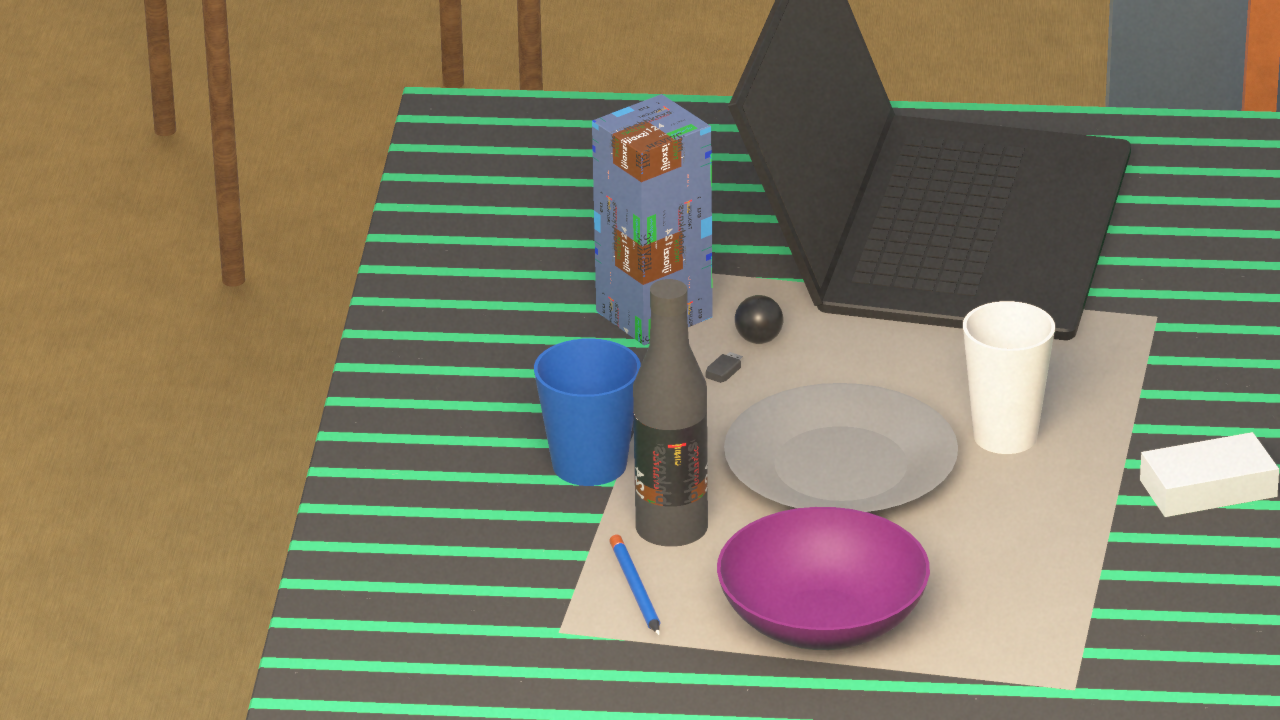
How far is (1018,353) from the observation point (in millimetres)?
4023

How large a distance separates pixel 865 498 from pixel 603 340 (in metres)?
0.257

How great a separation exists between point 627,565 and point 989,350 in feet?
1.172

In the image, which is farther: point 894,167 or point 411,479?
point 894,167

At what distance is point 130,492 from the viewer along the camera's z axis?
548.1cm

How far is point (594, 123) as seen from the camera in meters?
4.180

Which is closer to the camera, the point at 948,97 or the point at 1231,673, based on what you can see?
the point at 1231,673

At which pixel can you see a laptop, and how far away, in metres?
(915, 186), 4.436 metres

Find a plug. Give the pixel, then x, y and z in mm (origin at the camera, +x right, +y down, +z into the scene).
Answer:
(724, 367), at (73, 6, 4192)

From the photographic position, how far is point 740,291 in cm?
431.3

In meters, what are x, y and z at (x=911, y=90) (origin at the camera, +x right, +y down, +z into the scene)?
(0.349, -0.346, 6.224)

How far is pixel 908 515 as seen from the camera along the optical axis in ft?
13.176

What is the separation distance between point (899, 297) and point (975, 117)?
34.8cm

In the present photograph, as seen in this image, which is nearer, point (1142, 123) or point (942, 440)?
point (942, 440)

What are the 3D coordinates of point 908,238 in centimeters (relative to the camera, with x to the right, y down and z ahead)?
(24.2, -10.9, 436.2)

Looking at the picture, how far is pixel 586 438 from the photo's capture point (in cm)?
402.5

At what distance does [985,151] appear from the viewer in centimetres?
448.8

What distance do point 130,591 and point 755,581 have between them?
1.552 m

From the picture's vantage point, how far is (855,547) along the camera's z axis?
12.914 ft
